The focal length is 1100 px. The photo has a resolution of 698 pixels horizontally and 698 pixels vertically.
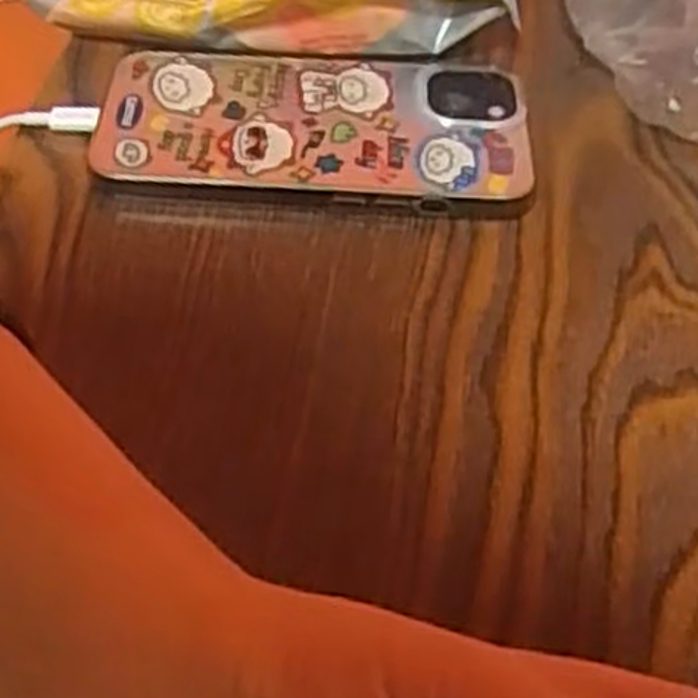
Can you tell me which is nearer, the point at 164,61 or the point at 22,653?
the point at 22,653

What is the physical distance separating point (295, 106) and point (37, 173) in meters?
0.093

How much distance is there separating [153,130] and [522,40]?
152 millimetres

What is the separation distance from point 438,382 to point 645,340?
0.064m

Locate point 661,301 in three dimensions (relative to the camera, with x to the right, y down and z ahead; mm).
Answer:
(94, -15, 345)

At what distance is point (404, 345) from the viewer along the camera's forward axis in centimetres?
32.3

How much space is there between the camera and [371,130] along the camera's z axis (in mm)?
374

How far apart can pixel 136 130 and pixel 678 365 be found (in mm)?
188

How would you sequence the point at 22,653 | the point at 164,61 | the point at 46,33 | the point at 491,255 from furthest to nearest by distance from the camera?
the point at 46,33 > the point at 164,61 > the point at 491,255 > the point at 22,653

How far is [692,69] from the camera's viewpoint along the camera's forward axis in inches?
14.72

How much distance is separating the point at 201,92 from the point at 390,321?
0.395 ft

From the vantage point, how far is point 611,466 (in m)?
0.301

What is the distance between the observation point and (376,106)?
1.256 feet

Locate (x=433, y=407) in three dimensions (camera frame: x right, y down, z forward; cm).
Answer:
(2.3, 1.6, 31.2)

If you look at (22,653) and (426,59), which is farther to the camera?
(426,59)

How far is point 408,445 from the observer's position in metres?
0.305

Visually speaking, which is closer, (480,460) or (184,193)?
(480,460)

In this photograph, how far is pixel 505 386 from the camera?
0.315 m

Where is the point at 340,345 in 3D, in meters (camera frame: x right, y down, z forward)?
(-0.003, -0.001, 0.320)

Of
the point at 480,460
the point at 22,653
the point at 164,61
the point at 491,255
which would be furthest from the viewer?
the point at 164,61

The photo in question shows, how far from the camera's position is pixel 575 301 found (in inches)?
13.36

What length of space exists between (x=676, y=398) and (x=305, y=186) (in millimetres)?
130

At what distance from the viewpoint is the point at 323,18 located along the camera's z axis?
401 mm
